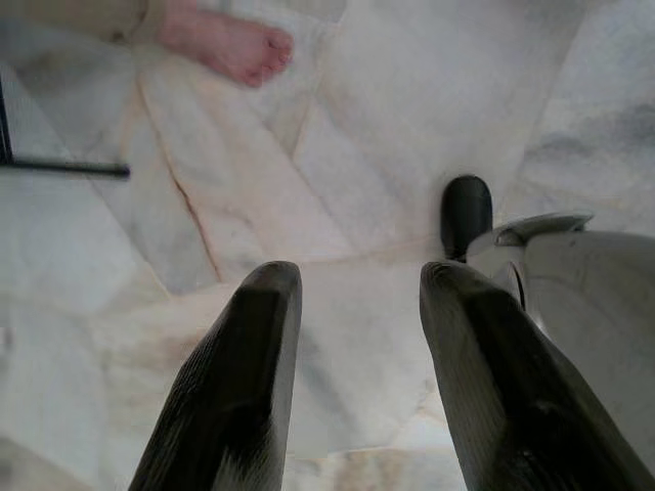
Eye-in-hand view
Q1. Q: distance between the spot at (516, 264) and the spot at (19, 414)?
Options: 822 cm | 207 cm | 412 cm | 104 cm
A1. 104 cm

Q2. Q: distance between the spot at (325, 378) and the spot at (603, 129)?
Options: 170 cm | 56 cm | 98 cm
A2. 56 cm

Q3. Q: distance between the spot at (526, 278) and the spot at (553, 280)?
Options: 9 cm | 5 cm
A3. 5 cm

Q4. Which is nearer to us in this shot, the spot at (325, 378) or the spot at (526, 278)?
Options: the spot at (526, 278) | the spot at (325, 378)
A4. the spot at (526, 278)

Q5. camera to the spot at (96, 398) distance pls
Options: 147 cm | 83 cm | 47 cm | 258 cm
A5. 83 cm

Q6. How far into the scene is the spot at (603, 129), counting from the camera?
Options: 32 cm | 59 cm
A6. 59 cm

Q7. Could you estimate how far the spot at (516, 264) is from the camera?
Options: 58 cm | 237 cm | 29 cm | 118 cm
A7. 29 cm

